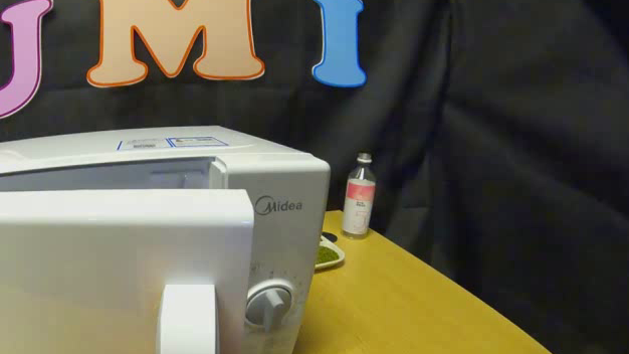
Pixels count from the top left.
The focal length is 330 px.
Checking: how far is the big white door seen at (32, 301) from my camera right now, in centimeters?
Estimated at 8.9 cm.
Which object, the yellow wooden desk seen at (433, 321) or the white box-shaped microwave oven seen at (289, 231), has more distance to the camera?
I think the yellow wooden desk.
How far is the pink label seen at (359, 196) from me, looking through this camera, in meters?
It's about 0.662 m away.
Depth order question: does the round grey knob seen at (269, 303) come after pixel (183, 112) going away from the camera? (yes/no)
no
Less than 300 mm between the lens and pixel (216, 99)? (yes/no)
no
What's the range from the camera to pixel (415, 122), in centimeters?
The depth is 89.6 cm.
